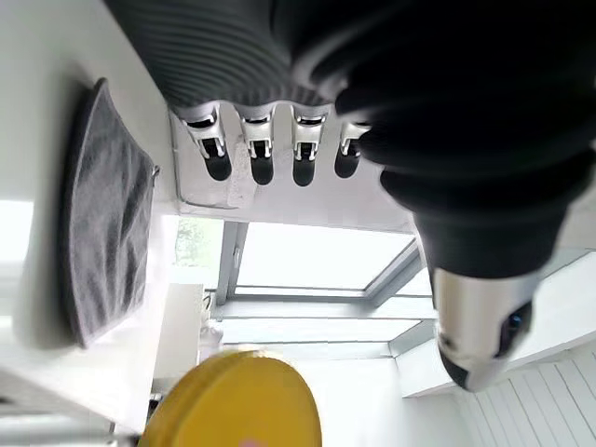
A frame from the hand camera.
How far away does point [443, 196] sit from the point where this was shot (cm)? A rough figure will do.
6 cm

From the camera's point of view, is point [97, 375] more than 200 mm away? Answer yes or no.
Yes

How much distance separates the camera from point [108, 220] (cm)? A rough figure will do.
29 cm

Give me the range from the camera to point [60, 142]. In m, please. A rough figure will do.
0.21 m

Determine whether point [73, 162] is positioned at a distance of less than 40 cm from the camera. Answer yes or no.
Yes

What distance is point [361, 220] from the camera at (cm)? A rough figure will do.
93 cm

